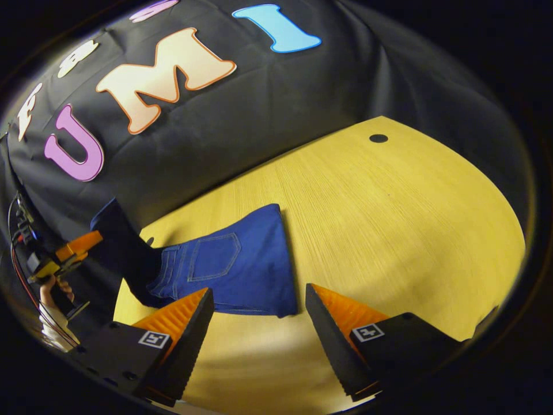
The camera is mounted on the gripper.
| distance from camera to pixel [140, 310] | 0.342 m |
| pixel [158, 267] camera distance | 0.388 m |
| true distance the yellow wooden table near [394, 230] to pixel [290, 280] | 0.196 m |
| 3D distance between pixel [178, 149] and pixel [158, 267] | 0.382 m |
